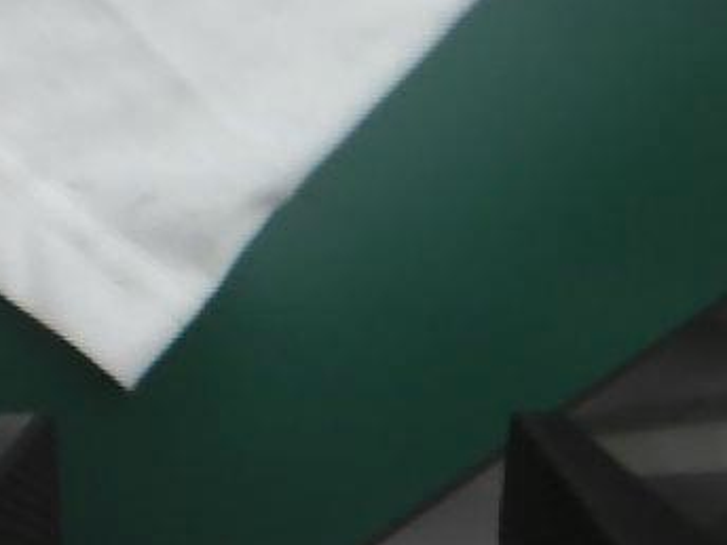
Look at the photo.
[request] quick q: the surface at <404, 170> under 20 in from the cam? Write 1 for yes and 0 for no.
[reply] 1
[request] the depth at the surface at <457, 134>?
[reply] Depth: 220 mm.
